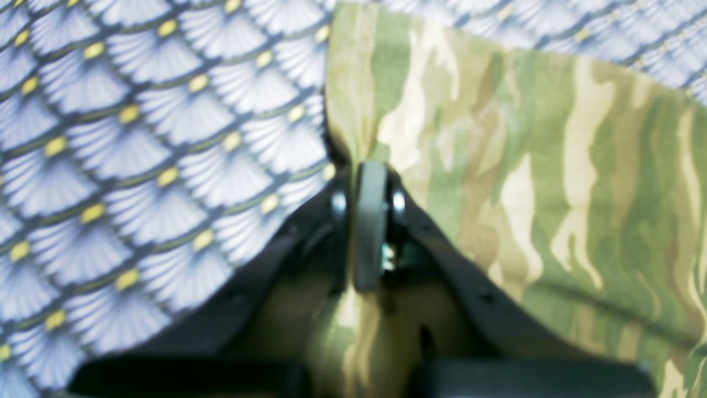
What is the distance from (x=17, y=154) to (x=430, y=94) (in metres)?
0.15

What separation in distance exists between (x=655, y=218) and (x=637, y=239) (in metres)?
0.01

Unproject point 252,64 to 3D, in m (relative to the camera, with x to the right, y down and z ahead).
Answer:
(-0.043, -0.055, 0.119)

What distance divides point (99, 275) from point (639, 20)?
10.03 inches

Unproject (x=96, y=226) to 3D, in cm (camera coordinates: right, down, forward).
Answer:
(-9.3, 0.9, 10.6)

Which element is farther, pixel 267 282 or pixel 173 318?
pixel 173 318

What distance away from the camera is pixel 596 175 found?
0.403 ft

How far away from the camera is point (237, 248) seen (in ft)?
0.36

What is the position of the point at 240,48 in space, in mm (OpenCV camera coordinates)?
(-48, -62, 120)

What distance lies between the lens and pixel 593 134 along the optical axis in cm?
12.5

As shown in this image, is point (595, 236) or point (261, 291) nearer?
point (261, 291)

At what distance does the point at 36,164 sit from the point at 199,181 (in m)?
0.06

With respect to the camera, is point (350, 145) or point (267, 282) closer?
point (267, 282)

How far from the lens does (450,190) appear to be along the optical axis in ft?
0.38

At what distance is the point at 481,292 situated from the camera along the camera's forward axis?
2.56 inches

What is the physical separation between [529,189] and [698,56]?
11.8cm

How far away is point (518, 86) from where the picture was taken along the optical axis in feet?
0.41

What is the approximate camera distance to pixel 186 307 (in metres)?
0.11

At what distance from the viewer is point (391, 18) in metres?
0.12

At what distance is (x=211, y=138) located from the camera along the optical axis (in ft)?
0.37

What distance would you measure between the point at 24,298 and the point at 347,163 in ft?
0.40
